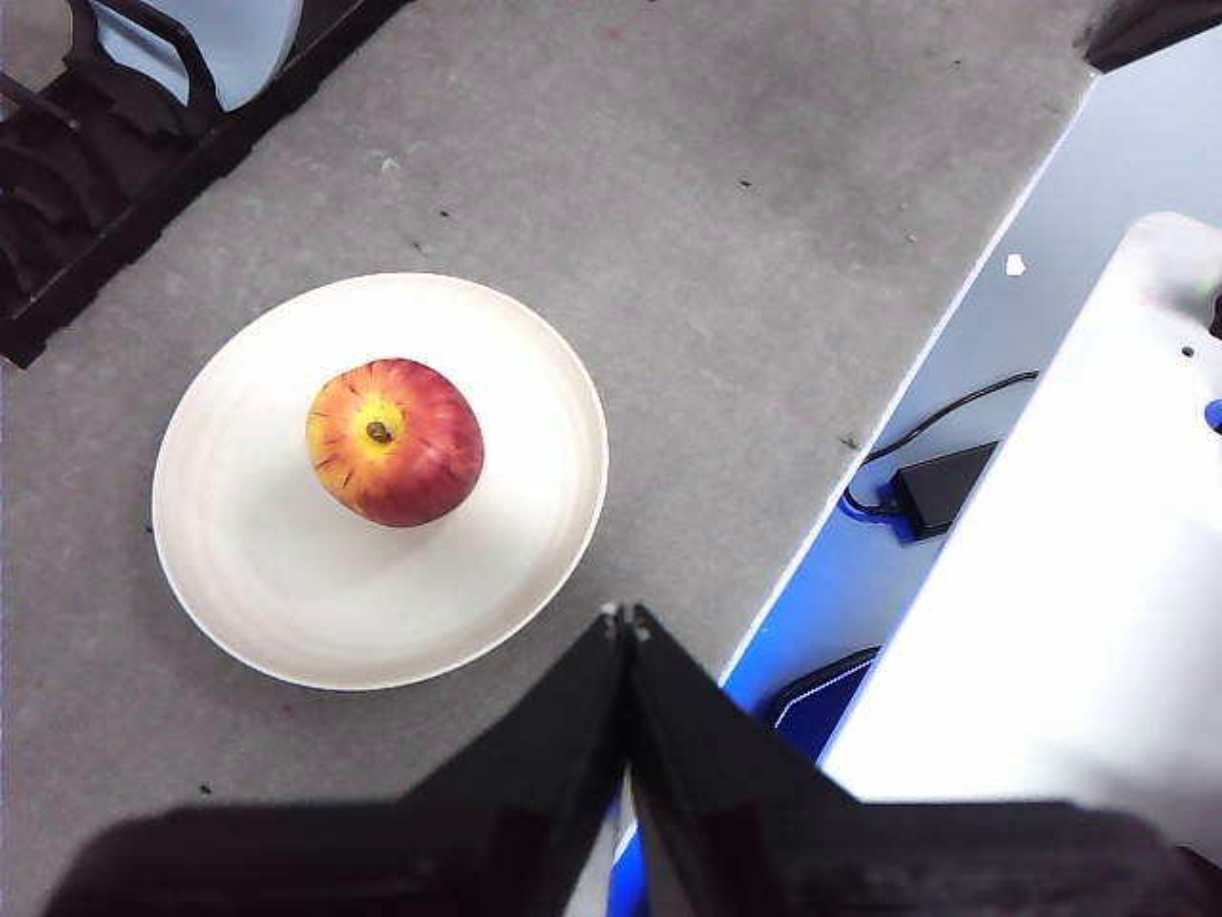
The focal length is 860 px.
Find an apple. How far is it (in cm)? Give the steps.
Pixel: (392, 430)
Endpoints: (364, 366), (426, 522)
Size in the image = √((426 − 364)² + (522 − 366)²) = 168 px
Physical size ≈ 7.0 cm
Depth = focal length × physical size ÷ size in the image = 860 × 7.0 ÷ 168 = 35.8 cm
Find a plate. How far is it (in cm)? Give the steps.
Pixel: (325, 597)
Endpoints: (173, 584), (588, 376)
Size in the image = √((588 − 173)² + (584 − 376)²) = 464 px
Physical size ≈ 20.0 cm
Depth = focal length × physical size ÷ size in the image = 860 × 20.0 ÷ 464 = 37.1 cm
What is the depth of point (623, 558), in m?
0.397
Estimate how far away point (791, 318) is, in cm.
44.5
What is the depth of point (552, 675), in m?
0.106
